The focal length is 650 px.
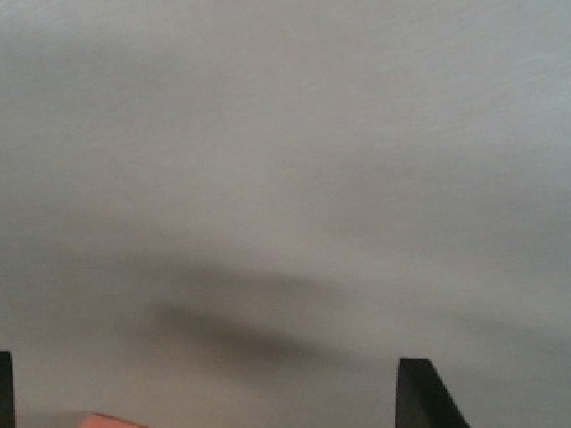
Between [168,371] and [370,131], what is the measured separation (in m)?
0.102

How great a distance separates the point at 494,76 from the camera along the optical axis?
197mm

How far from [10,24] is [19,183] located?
0.166 ft

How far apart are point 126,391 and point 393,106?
0.127 m

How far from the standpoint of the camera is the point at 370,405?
0.220 m

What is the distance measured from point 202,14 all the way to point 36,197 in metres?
0.079

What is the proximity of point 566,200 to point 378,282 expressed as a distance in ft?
0.207

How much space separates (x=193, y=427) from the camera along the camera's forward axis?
8.76 inches

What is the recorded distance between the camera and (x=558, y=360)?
0.711ft

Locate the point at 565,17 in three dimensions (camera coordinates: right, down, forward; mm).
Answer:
(83, -59, 194)

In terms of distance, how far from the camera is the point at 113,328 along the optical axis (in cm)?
21.5

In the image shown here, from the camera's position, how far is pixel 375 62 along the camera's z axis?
196 mm

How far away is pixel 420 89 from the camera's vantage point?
198 millimetres

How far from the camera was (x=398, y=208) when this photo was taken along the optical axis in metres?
0.206

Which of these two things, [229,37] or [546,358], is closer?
[229,37]

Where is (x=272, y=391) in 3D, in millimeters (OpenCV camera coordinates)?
(-5, 58, 219)

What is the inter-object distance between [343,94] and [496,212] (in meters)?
0.060

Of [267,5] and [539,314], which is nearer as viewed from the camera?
[267,5]

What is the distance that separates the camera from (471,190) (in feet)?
0.672

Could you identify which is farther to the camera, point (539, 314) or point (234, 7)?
point (539, 314)

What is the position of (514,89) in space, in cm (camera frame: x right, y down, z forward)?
(6.9, -3.8, 19.8)
